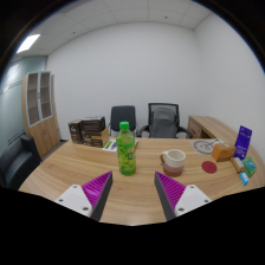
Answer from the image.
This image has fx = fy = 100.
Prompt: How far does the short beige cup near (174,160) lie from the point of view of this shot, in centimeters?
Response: Approximately 37.6cm.

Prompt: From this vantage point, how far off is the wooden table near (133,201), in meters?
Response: I'd say 0.310m.

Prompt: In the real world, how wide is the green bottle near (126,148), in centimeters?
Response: Roughly 6.9cm.

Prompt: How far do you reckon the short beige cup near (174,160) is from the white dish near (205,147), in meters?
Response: Looks like 0.384m.

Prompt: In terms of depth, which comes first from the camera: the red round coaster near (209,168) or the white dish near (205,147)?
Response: Going with the red round coaster.

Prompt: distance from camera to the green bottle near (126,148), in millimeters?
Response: The camera is 386mm from the green bottle near (126,148).

